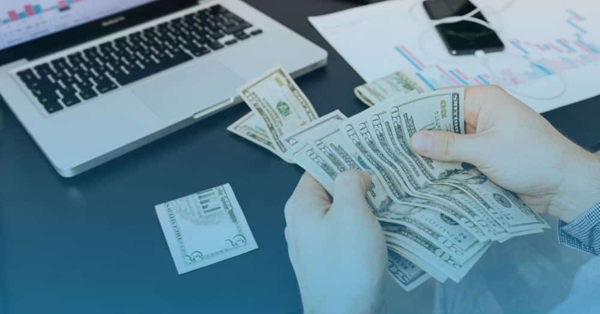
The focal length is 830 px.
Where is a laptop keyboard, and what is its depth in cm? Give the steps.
Pixel: (134, 57)
Endpoints: (31, 91), (245, 21)
Span in the image = sqrt((245 - 31)^2 + (91 - 21)^2) = 225 px
True span: about 20.7 cm
Distance = focal length * true span / span in the image = 830 * 20.7 / 225 = 76.4 cm
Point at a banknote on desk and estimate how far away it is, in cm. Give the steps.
Pixel: (205, 229)
Endpoints: (163, 231), (247, 225)
Span in the image = sqrt((247 - 163)^2 + (231 - 225)^2) = 84 px
True span: about 6.3 cm
Distance = focal length * true span / span in the image = 830 * 6.3 / 84 = 62.2 cm
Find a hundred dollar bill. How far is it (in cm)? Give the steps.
Pixel: (393, 213)
Endpoints: (301, 150), (477, 251)
Span in the image = sqrt((477 - 301)^2 + (251 - 150)^2) = 203 px
True span: about 15.1 cm
Distance = focal length * true span / span in the image = 830 * 15.1 / 203 = 61.7 cm
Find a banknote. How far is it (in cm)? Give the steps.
Pixel: (418, 185)
Endpoints: (335, 120), (490, 243)
Span in the image = sqrt((490 - 335)^2 + (243 - 120)^2) = 198 px
True span: about 15.3 cm
Distance = focal length * true span / span in the image = 830 * 15.3 / 198 = 64.1 cm
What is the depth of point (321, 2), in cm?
90.0
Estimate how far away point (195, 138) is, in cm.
69.9
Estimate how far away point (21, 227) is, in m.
0.623
